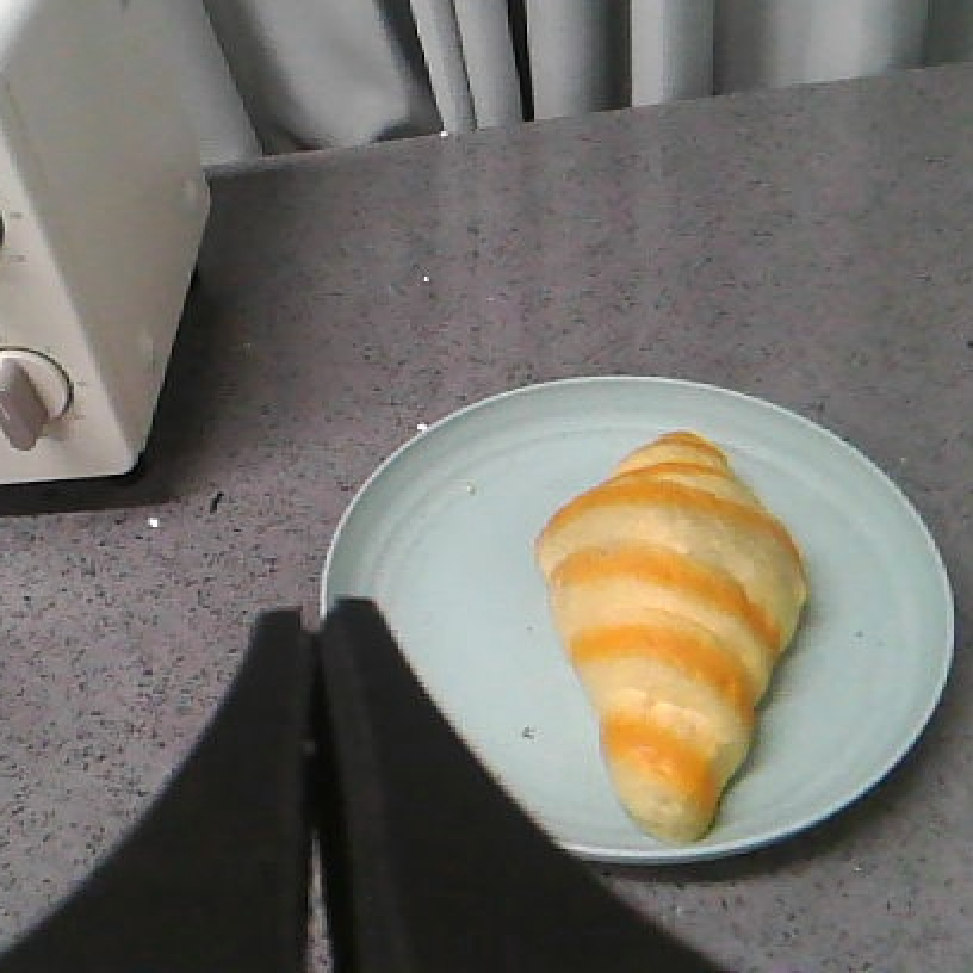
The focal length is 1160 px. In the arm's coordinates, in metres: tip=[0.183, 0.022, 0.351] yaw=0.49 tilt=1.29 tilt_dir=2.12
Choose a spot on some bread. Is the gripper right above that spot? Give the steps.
Bread: at (678, 585)
Spot straight below the gripper: below the image
Gap right in the image ≈ 0.070 m
Gap up in the image ≈ 0.170 m
Image right, in the arm's axes = (cos(yaw), sin(yaw)) = (cos(0.49), sin(0.49)) = (0.882, 0.471)
Image up, in the arm's axes = (-sin(yaw), cos(yaw)) = (-0.471, 0.882)
Move = gap right × image right + gap up × image up = 0.070 × (0.882, 0.471) + 0.170 × (-0.471, 0.882) = (-0.018, 0.183) m
Goal = tip + move = (0.183, 0.022) + (-0.018, 0.183) = (0.165, 0.205) m
Distance to move = √((-0.018)² + 0.183²) = 0.184 m
Lined up (within 0.02 m)? 0.184 ≥ 0.02, so no
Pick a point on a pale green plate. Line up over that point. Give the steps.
Pale green plate: at (435, 537)
Spot straight below the gripper: below the image
Gap right in the image ≈ -0.003 m
Gap up in the image ≈ 0.242 m
Image right, in the arm's axes = (cos(yaw), sin(yaw)) = (cos(0.49), sin(0.49)) = (0.882, 0.471)
Image up, in the arm's axes = (-sin(yaw), cos(yaw)) = (-0.471, 0.882)
Move = gap right × image right + gap up × image up = -0.003 × (0.882, 0.471) + 0.242 × (-0.471, 0.882) = (-0.117, 0.212) m
Goal = tip + move = (0.183, 0.022) + (-0.117, 0.212) = (0.066, 0.234) m
Distance to move = √((-0.117)² + 0.212²) = 0.242 m
Lined up before moving (within 0.02 m)? 0.242 ≥ 0.02, so no
